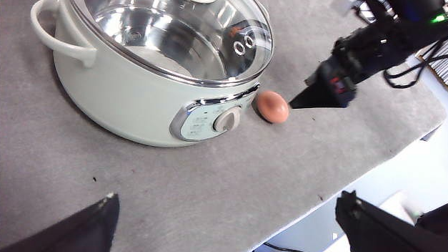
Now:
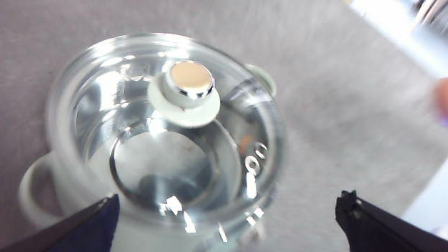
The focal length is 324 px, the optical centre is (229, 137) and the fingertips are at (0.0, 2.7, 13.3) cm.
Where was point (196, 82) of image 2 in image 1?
out of view
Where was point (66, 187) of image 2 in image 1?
[73, 27]
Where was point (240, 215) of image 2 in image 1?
[222, 89]
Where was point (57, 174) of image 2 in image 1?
[65, 16]
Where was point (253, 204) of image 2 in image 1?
[236, 85]
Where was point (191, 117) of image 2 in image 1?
out of view
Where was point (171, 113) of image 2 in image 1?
out of view
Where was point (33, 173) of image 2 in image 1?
[43, 6]
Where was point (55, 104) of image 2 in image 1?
out of view
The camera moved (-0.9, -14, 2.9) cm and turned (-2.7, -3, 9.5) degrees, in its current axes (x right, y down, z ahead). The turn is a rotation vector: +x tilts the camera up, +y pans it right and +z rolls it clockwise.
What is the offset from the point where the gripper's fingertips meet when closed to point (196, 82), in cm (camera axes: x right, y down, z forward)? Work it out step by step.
In image 1: out of view, so can't triangulate
Depth ~ 29.9 cm
Right of the camera = (x - centre x) * depth / focal length = (196 - 229) * 29.9 / 324 = -3.0 cm
Down from the camera = (y - centre y) * depth / focal length = (82 - 137) * 29.9 / 324 = -5.1 cm
Offset = (right, down, depth) - fingertips = (-3.0, -5.1, 29.9) - (0.0, 2.7, 13.3) = (-3.0, -7.8, 16.6) cm
Between the fingers? no
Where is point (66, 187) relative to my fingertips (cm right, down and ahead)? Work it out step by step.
In image 1: (73, 27)
Lens distortion: small
Corrected for the turn = (73, 27) rotated by (2.7, 3, -9.5) degrees = (74, 39)
Disparity in y = 39 - 187 = -148 px
Pixels from centre = 39 - 137 = -98 px
Depth = (focal length * move down - pixels from centre * move ahead) / disparity = (324 * (-14) - (-98) * 2.9) / (-148) = (-4536 - (-284.2)) / (-148) = -4251.8 / (-148) = 28.7 cm
Right of the camera = (x - centre x) * depth / focal length = (66 - 229) * 28.7 / 324 = -14.4 cm
Down from the camera = (y - centre y) * depth / focal length = (187 - 137) * 28.7 / 324 = 4.4 cm
Offset = (right, down, depth) - fingertips = (-14.4, 4.4, 28.7) - (0.0, 2.7, 13.3) = (-14.4, 1.7, 15.4) cm
Between the fingers? no
